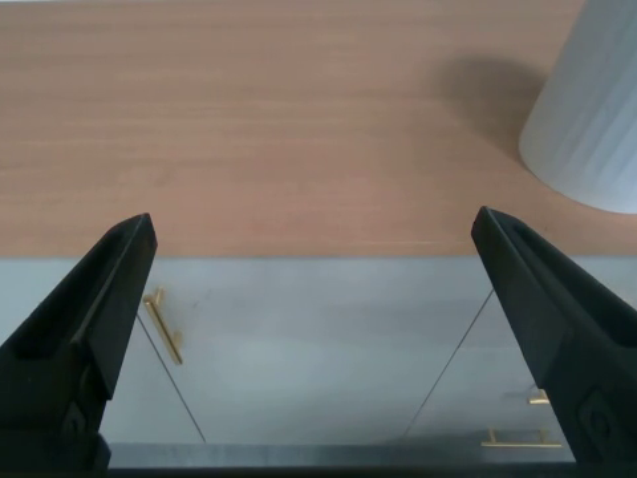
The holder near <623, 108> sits 34.5 cm from the camera.
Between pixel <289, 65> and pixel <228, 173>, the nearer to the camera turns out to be pixel <228, 173>.
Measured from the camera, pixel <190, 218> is 38.2 cm away.
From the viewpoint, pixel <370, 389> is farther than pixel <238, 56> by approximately 11.6 cm.
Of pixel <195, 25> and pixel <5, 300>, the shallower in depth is pixel <5, 300>.
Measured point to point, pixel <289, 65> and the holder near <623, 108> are 37.9 cm apart.
